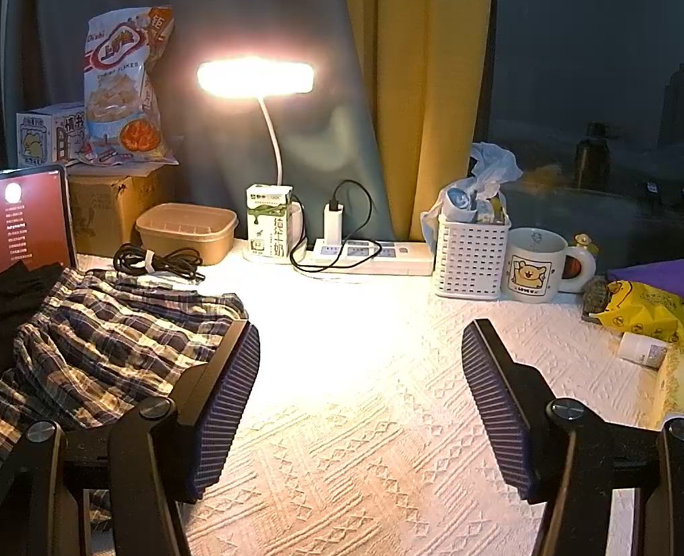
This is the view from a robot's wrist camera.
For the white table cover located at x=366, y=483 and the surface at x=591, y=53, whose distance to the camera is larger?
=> The surface at x=591, y=53
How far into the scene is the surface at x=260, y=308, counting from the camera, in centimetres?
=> About 55.5 centimetres
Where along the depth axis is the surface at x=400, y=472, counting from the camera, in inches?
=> About 13.0 inches
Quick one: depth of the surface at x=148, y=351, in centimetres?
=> About 38.6 centimetres
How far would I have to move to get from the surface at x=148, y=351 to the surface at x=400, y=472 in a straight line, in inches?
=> About 10.5 inches
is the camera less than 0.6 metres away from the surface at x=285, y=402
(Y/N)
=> Y
